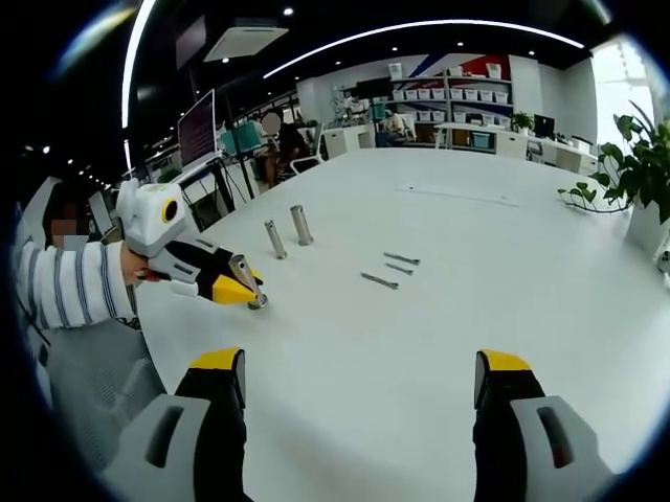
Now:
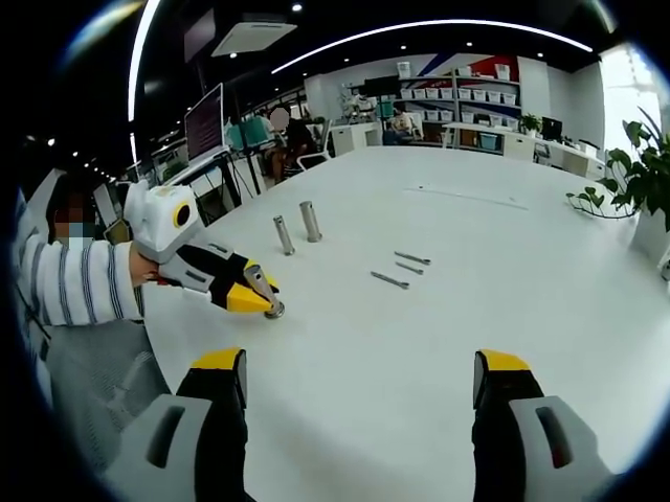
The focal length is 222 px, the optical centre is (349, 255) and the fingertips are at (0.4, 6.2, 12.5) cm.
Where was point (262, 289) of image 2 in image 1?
[245, 279]
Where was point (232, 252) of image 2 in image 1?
[218, 247]
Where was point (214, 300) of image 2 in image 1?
[200, 292]
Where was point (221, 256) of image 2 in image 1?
[207, 251]
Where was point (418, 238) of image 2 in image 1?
[408, 239]
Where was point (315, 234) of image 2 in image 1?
[306, 238]
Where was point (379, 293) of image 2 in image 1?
[370, 295]
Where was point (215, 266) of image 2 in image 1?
[201, 259]
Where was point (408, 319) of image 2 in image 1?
[399, 319]
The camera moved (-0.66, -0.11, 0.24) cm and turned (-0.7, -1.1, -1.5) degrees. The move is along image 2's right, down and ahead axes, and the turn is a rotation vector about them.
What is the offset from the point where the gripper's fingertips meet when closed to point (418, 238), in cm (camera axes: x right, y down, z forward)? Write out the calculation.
Match in image 1: (408, 239)
Lens distortion: small
With the camera's turn undone = (408, 239) rotated by (0.7, 1.1, 1.5) degrees = (413, 238)
Disparity in x = 413 - 418 = -5 px, too small to triangulate
Estimated depth ~ 31.6 cm
Right of the camera ~ 10.2 cm
Down from the camera ~ -2.4 cm
From the fingertips = (right, down, depth) - fingertips = (10.2, -2.4, 31.6) - (0.4, 6.2, 12.5) = (9.8, -8.6, 19.1) cm
Between the fingers? no
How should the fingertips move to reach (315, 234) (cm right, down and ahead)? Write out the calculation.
Match in image 1: (306, 238)
Lens distortion: small
With the camera's turn undone = (306, 238) rotated by (0.7, 1.1, 1.5) degrees = (311, 234)
Disparity in x = 311 - 315 = -4 px, too small to triangulate
Estimated depth ~ 34.8 cm
Right of the camera = (x - centre x) * depth / focal length = (315 - 349) * 34.8 / 222 = -5.3 cm
Down from the camera = (y - centre y) * depth / focal length = (234 - 255) * 34.8 / 222 = -3.3 cm
From the fingertips = (right, down, depth) - fingertips = (-5.3, -3.3, 34.8) - (0.4, 6.2, 12.5) = (-5.7, -9.5, 22.3) cm
Between the fingers? no
